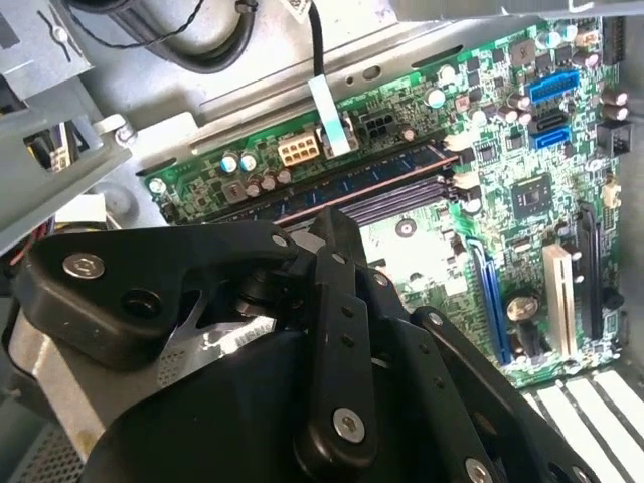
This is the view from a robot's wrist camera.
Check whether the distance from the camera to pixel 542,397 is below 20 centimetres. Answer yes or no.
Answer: No
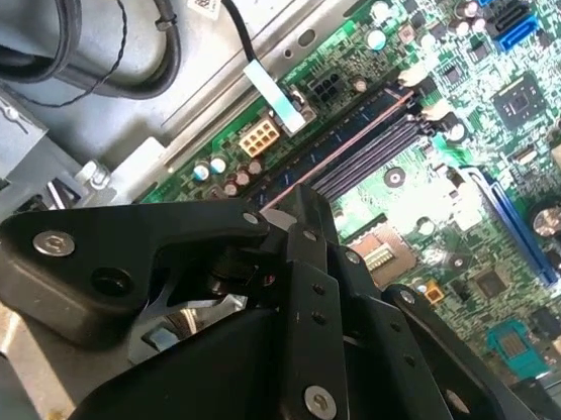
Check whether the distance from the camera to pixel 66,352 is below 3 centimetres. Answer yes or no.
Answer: No
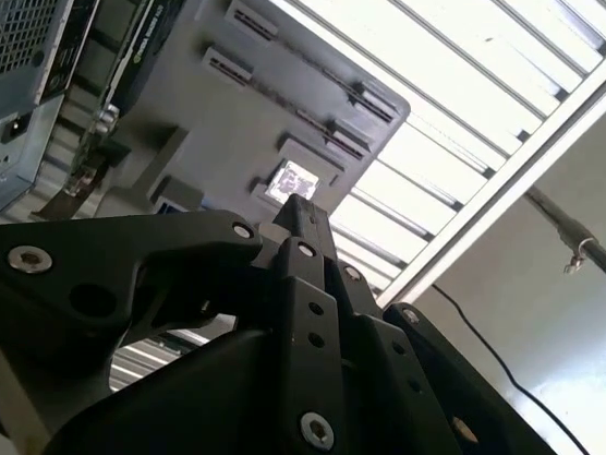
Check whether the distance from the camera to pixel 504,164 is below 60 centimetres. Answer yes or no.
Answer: Yes
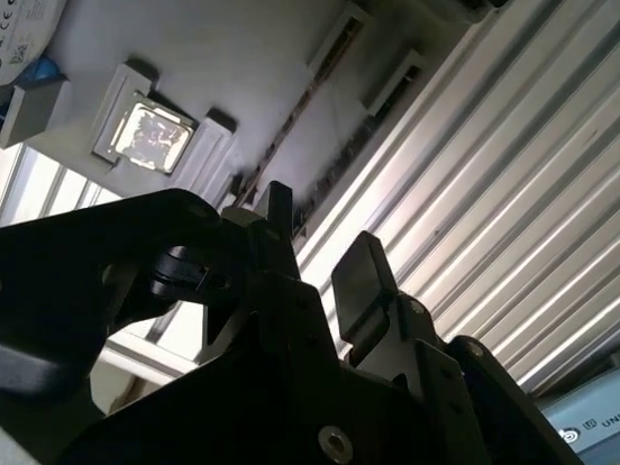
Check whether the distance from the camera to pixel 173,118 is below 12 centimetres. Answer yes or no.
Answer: No
